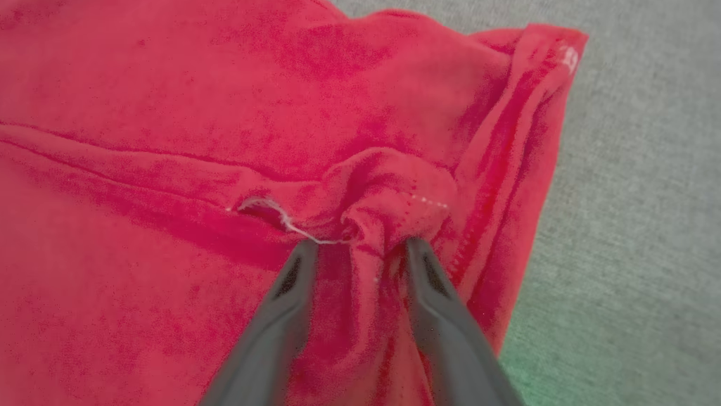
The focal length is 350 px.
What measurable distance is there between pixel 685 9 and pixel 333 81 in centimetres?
15.0

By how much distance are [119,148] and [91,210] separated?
0.024m

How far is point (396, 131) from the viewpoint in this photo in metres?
0.119

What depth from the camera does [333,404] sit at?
10.3 cm

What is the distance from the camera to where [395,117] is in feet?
0.392

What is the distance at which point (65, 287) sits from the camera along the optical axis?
0.114 metres

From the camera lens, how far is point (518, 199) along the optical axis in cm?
11.3

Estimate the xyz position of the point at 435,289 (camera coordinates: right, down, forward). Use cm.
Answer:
(1.9, 2.1, 8.7)

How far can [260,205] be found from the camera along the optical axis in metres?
0.114

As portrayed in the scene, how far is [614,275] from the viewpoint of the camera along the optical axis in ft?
0.367

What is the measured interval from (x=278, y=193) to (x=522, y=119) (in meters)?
0.084

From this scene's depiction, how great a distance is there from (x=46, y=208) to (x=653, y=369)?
210 mm

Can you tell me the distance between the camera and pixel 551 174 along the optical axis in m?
0.114

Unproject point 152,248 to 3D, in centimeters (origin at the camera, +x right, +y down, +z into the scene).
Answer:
(-7.1, 1.6, 11.6)

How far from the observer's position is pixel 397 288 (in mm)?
107

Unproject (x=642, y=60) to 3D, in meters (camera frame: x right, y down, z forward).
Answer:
(0.109, -0.055, 0.131)

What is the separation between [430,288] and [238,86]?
0.103m

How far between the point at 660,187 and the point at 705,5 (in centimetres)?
9.1
